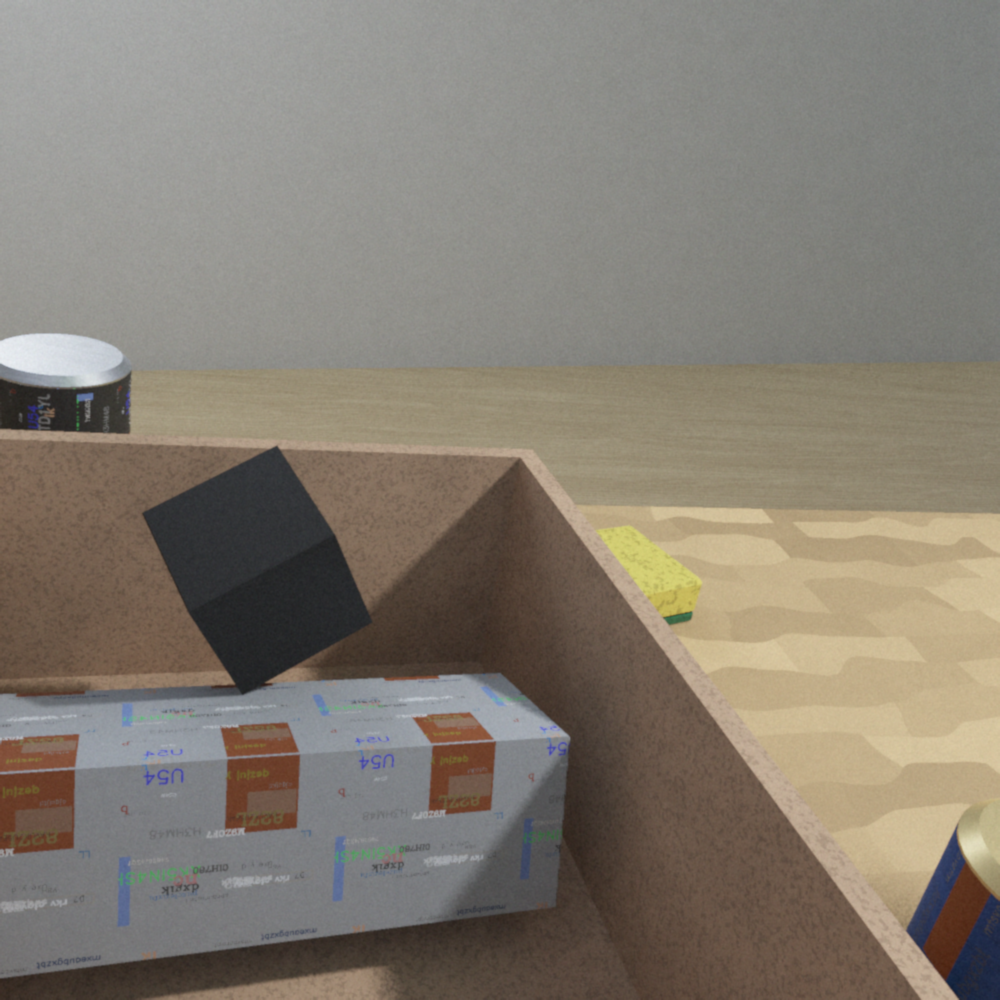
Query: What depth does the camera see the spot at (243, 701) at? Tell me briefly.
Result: The camera is 36.5 cm from the spot at (243, 701).
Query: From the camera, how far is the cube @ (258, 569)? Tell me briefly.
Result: The cube @ (258, 569) sits about 33.9 cm away.
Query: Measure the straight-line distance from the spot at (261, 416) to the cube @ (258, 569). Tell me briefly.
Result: It comes to 221.2 cm.
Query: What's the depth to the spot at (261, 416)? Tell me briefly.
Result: Estimated at 248.2 cm.
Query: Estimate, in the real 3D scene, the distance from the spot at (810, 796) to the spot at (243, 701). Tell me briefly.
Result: Just about 27.5 cm.
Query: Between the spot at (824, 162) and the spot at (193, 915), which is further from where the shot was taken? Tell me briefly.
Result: Looks like the spot at (824, 162).
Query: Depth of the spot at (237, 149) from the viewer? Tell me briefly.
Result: I'd estimate 248.0 cm.
